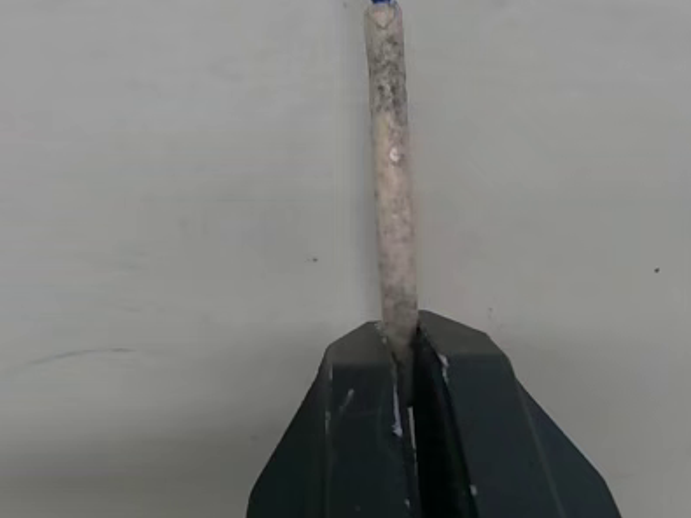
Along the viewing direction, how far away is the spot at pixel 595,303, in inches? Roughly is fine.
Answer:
About 4 in
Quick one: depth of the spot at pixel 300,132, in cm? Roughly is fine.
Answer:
About 11 cm
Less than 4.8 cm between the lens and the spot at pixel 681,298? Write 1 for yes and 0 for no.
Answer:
0
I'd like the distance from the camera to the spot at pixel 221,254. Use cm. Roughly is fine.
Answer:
About 10 cm
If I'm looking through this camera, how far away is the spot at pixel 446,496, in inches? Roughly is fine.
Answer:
About 3 in
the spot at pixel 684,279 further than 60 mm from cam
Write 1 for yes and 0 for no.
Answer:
1
